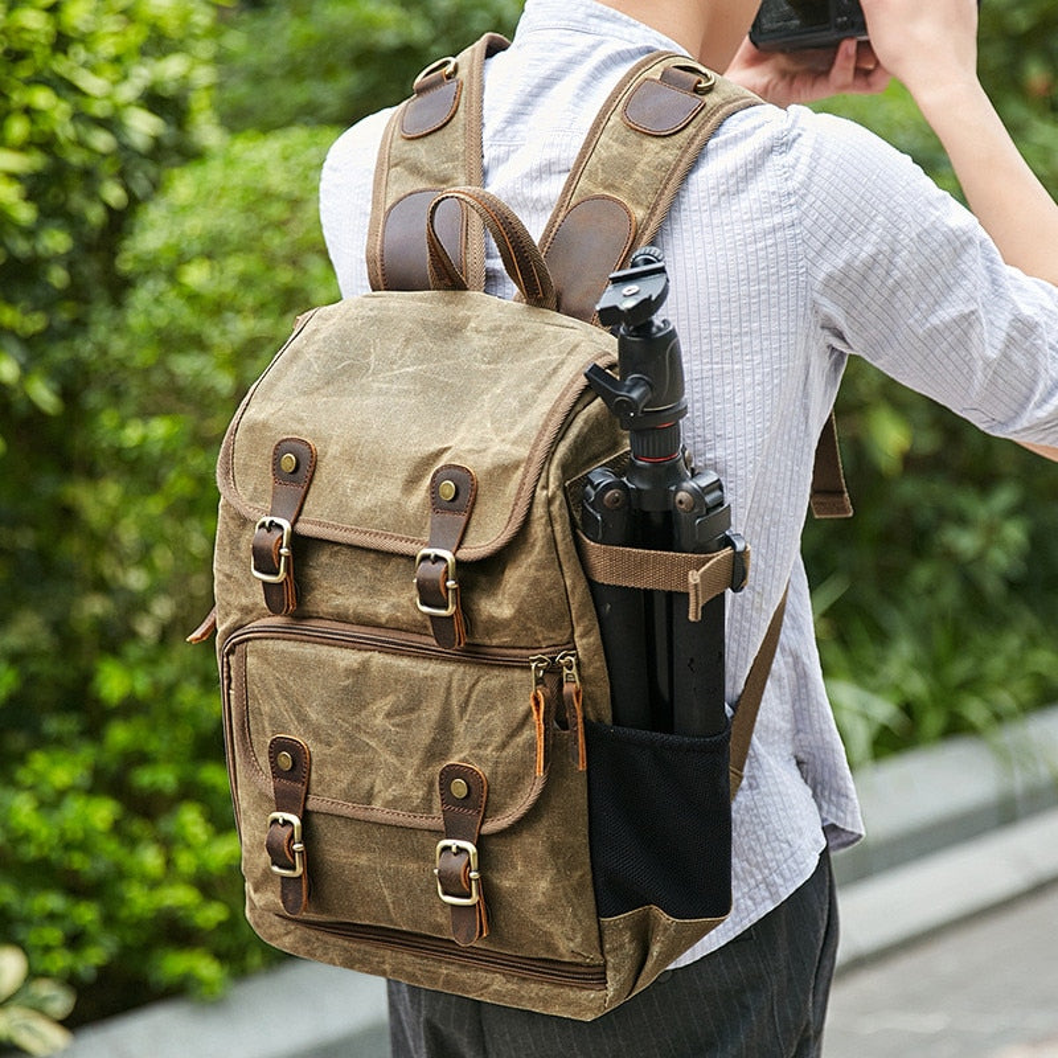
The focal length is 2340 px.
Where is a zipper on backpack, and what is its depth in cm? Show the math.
Pixel: (417, 644)
Endpoints: (245, 626), (578, 700)
Size in the image = √((578 − 245)² + (700 − 626)²) = 341 px
True size ≈ 20.7 cm
Depth = focal length × true size / size in the image = 2340 × 20.7 / 341 = 142.0 cm
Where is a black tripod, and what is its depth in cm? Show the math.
Pixel: (653, 520)
Endpoints: (638, 254), (669, 730)
Size in the image = √((669 − 638)² + (730 − 254)²) = 477 px
True size ≈ 28.3 cm
Depth = focal length × true size / size in the image = 2340 × 28.3 / 477 = 138.8 cm
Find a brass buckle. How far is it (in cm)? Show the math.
Pixel: (447, 582)
Endpoints: (437, 548), (442, 616)
Size in the image = √((442 − 437)² + (616 − 548)²) = 68 px
True size ≈ 4.1 cm
Depth = focal length × true size / size in the image = 2340 × 4.1 / 68 = 141.1 cm
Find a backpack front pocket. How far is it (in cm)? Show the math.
Pixel: (397, 775)
Endpoints: (222, 659), (593, 905)
Size in the image = √((593 − 222)² + (905 − 659)²) = 445 px
True size ≈ 27.8 cm
Depth = focal length × true size / size in the image = 2340 × 27.8 / 445 = 146.2 cm
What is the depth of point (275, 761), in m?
1.51
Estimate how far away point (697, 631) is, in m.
1.41
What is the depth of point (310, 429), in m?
1.47
